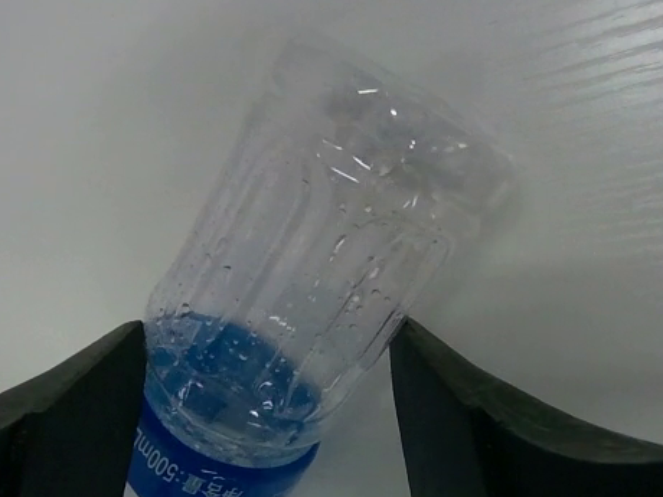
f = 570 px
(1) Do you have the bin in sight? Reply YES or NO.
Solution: NO
(2) Locate a blue-labelled bottle with one point.
Solution: (x=316, y=271)
